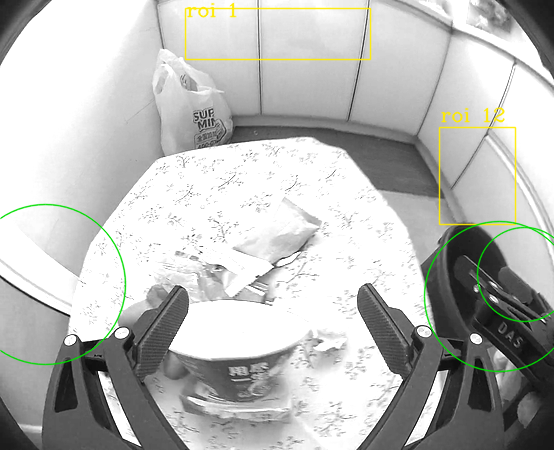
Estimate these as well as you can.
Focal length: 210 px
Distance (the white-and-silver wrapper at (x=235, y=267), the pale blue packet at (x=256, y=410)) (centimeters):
16.2
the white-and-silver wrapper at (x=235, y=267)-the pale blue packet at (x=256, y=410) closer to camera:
pale blue packet
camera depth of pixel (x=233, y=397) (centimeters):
16.2
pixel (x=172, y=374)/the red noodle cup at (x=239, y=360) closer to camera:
red noodle cup at (x=239, y=360)
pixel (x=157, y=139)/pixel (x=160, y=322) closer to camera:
pixel (x=160, y=322)
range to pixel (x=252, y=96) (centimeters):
78.1
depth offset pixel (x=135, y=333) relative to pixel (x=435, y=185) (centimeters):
-70.0
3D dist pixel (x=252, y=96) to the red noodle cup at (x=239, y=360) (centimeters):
92.5
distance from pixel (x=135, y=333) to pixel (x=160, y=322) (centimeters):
1.3
